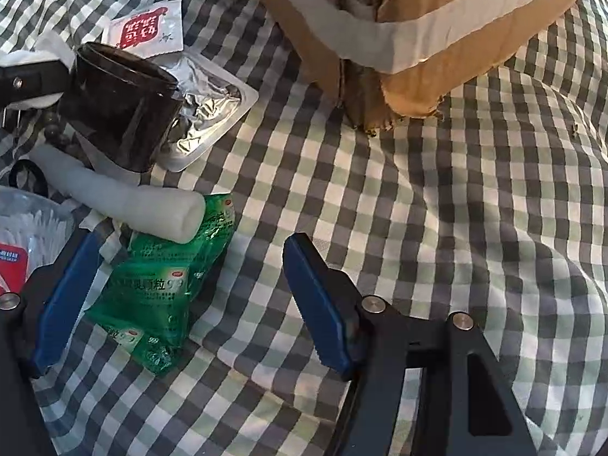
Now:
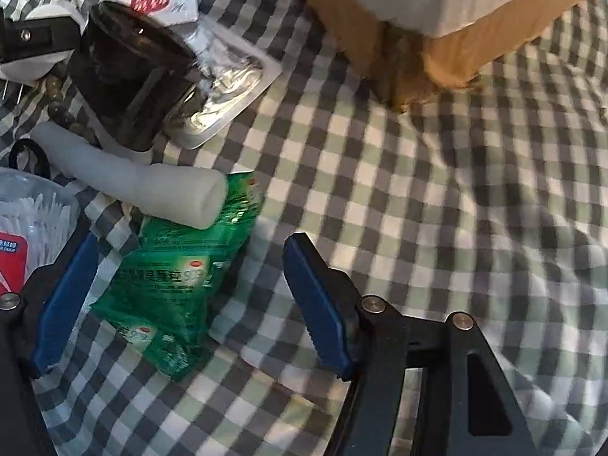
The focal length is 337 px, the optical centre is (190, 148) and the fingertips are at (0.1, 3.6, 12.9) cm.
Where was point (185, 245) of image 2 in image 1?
[168, 257]
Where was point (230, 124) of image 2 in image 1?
[211, 149]
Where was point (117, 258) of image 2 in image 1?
[108, 269]
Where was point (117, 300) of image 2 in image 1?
[108, 306]
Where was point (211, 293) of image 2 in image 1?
[191, 300]
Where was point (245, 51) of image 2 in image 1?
[225, 80]
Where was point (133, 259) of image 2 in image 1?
[122, 270]
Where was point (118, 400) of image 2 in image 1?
[108, 396]
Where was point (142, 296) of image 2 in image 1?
[131, 302]
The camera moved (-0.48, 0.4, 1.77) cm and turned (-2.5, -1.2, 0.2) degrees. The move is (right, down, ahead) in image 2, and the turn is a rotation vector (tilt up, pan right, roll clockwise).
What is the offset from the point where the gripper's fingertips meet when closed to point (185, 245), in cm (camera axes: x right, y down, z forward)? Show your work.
In image 1: (168, 257)
Lens distortion: small
Without the rotation = (168, 257) rotated by (2.5, 1.2, -0.2) degrees = (176, 241)
Shift in x = 176 - 185 = -9 px, too small to triangulate
Depth by eye ~ 13.2 cm
Right of the camera = (x - centre x) * depth / focal length = (185 - 190) * 13.2 / 337 = -0.2 cm
Down from the camera = (y - centre y) * depth / focal length = (245 - 148) * 13.2 / 337 = 3.8 cm
Offset = (right, down, depth) - fingertips = (-0.2, 3.8, 13.2) - (0.1, 3.6, 12.9) = (-0.3, 0.2, 0.3) cm
Would closing now pinch that exact spot? yes
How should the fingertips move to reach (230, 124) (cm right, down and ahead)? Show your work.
In image 1: (211, 149)
Lens distortion: small
Without the rotation = (211, 149) rotated by (2.5, 1.2, -0.2) degrees = (218, 134)
Shift in x = 218 - 230 = -12 px
Pixels from centre = 218 - 190 = 28 px
Depth = (focal length * move right - pixels from centre * move ahead) / shift = (337 * (-0.48) - 28 * 1.77) / (-12) = (-161.76 - 49.56) / (-12) = -211.32 / (-12) = 17.6 cm
Right of the camera = (x - centre x) * depth / focal length = (230 - 190) * 17.6 / 337 = 2.1 cm
Down from the camera = (y - centre y) * depth / focal length = (124 - 148) * 17.6 / 337 = -1.3 cm
Offset = (right, down, depth) - fingertips = (2.1, -1.3, 17.6) - (0.1, 3.6, 12.9) = (2.0, -4.9, 4.7) cm
Would closing now pinch that exact spot? no
